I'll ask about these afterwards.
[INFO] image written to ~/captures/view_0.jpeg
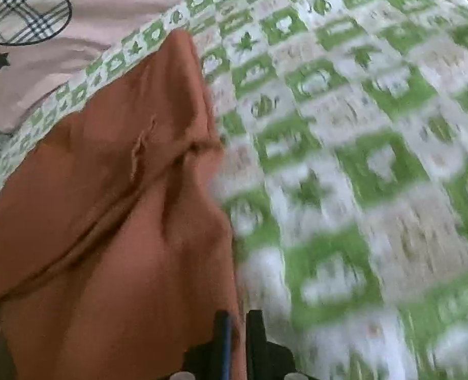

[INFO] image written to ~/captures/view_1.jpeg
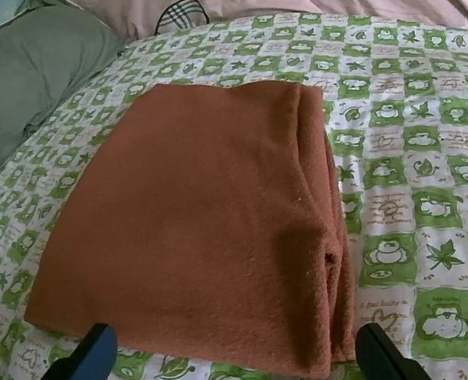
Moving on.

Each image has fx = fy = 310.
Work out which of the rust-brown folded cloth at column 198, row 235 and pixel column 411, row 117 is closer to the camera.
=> rust-brown folded cloth at column 198, row 235
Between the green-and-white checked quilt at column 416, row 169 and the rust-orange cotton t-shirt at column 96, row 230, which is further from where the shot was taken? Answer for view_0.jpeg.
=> rust-orange cotton t-shirt
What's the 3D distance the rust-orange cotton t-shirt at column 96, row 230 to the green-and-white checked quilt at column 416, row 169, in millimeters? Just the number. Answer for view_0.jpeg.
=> 230
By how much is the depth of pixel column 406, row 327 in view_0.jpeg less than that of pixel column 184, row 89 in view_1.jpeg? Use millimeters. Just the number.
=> 273
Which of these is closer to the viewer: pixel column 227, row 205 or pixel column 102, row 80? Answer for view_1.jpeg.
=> pixel column 227, row 205
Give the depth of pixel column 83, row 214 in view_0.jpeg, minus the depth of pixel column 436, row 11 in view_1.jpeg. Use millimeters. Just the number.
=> -99
